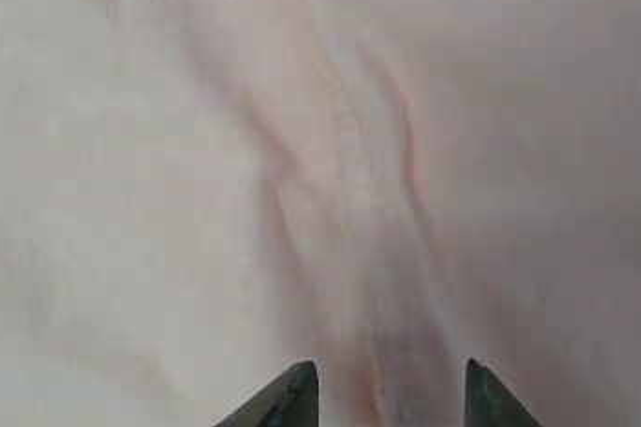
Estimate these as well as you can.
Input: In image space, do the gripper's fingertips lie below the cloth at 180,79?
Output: Yes.
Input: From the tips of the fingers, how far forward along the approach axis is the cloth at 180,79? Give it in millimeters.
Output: 54 millimeters.
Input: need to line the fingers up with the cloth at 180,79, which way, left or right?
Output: Left.
